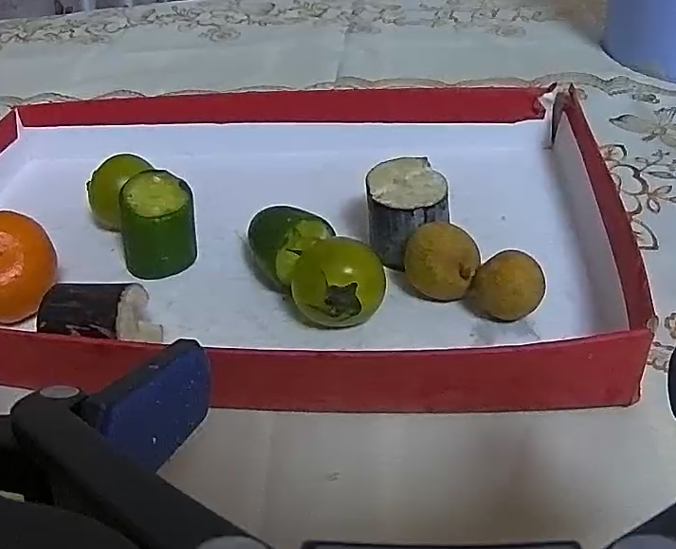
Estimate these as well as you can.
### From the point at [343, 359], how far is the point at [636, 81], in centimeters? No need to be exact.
About 36 cm

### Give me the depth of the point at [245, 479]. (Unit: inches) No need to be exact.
About 9 in

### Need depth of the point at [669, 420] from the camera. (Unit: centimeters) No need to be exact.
About 22 cm

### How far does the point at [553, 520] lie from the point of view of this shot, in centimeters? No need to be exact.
About 19 cm

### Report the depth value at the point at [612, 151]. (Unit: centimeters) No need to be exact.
About 37 cm

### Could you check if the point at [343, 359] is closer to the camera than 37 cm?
Yes

